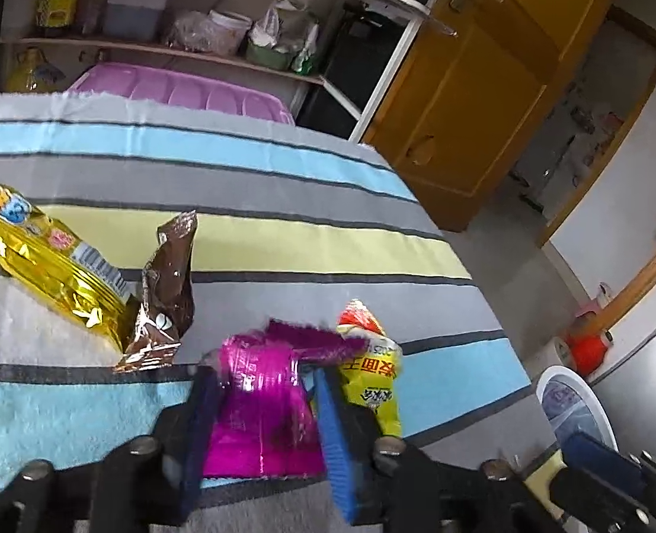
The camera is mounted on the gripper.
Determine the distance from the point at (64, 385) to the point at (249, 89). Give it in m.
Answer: 0.989 m
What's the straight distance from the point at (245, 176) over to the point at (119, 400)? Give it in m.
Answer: 0.179 m
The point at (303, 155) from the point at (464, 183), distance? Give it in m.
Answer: 1.283 m
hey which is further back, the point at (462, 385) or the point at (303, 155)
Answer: The point at (303, 155)
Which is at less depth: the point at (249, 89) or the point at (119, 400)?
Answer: The point at (119, 400)
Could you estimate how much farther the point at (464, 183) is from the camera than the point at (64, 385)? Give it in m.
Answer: 1.317 m
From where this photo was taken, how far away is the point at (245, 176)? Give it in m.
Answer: 0.249 m
